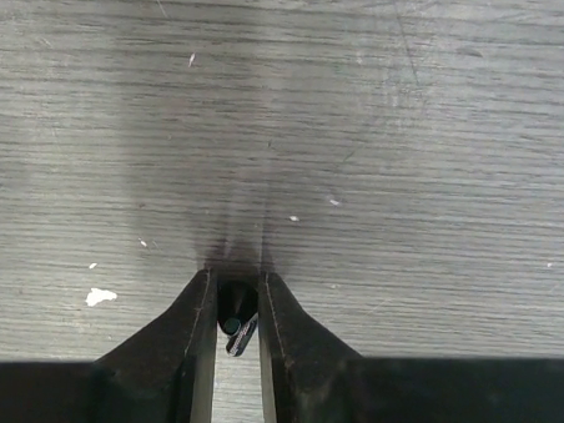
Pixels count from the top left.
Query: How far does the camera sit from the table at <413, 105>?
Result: 12.2 cm
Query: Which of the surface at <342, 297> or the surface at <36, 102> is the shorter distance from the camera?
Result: The surface at <36, 102>
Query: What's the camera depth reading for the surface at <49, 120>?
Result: 11.9 cm
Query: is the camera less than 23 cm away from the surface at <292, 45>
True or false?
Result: True
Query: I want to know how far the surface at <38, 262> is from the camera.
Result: 14.3 cm
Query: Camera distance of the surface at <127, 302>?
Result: 15.3 cm
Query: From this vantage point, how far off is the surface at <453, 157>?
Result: 13.0 cm
